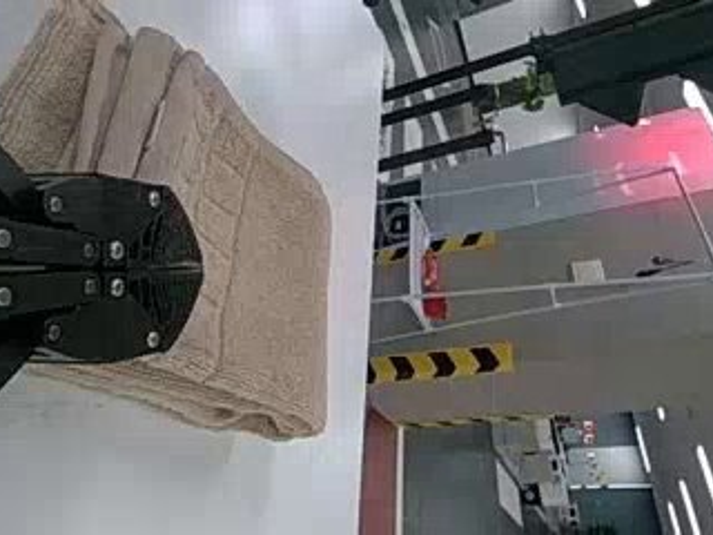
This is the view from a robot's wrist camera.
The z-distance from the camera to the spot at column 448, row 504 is 147.9 inches.
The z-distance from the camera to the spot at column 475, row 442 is 205.9 inches.
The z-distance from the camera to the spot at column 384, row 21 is 178.4 inches.
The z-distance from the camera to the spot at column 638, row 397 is 89.1 inches.
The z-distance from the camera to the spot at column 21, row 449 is 7.2 inches.
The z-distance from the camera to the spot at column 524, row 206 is 94.9 inches.
